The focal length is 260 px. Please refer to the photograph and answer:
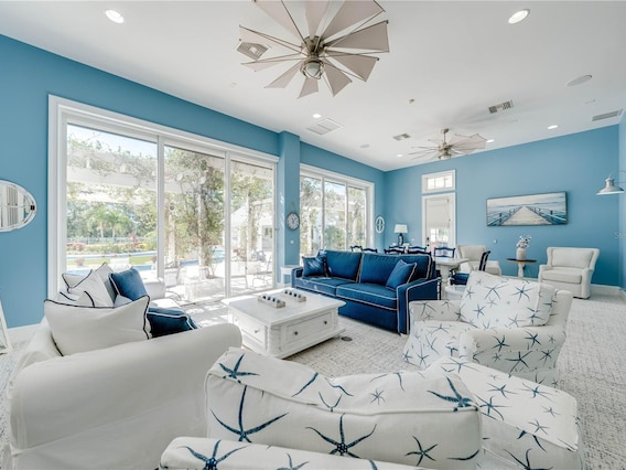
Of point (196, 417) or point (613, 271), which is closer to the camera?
point (196, 417)

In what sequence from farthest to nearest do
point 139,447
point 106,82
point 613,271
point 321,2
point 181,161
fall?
point 613,271 > point 181,161 > point 106,82 > point 321,2 > point 139,447

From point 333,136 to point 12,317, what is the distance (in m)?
5.65

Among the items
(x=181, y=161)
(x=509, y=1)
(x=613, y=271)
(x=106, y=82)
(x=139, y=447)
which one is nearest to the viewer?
(x=139, y=447)

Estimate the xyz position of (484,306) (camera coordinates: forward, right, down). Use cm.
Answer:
(218, 138, 58)

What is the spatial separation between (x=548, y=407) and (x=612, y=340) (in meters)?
3.01

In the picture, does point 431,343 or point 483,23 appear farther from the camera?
point 483,23

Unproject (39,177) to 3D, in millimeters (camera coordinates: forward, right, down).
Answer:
(2789, -3120, -658)

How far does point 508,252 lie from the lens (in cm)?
646

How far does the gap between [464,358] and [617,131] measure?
6648mm

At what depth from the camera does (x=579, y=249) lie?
212 inches

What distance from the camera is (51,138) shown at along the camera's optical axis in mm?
2843

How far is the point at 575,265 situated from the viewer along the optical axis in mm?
5325

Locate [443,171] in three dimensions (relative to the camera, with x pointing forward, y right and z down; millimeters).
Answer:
(7458, 3610, -1774)

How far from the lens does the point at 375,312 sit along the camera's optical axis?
3.22 meters

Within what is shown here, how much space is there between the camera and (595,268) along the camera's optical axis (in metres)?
5.48

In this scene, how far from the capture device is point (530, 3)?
2.45 metres

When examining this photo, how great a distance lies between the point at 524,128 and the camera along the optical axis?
17.7 feet

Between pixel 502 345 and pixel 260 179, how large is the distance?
460cm

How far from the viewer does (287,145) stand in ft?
17.5

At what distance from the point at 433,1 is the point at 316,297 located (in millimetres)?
3108

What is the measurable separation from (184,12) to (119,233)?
2785mm
